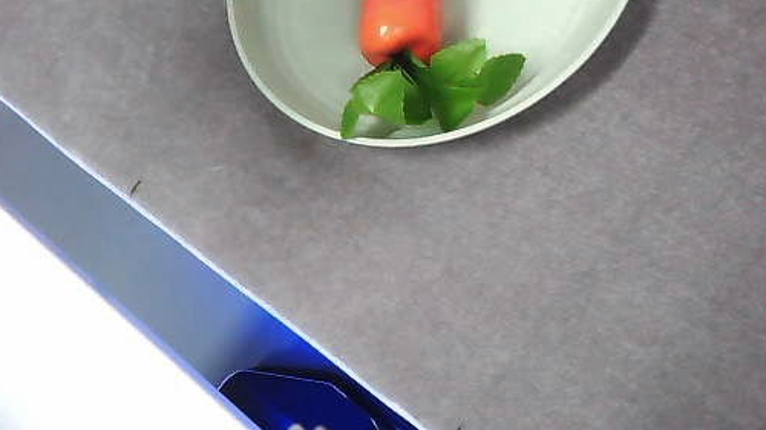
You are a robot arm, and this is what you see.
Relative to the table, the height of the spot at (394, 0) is 3.8 centimetres.
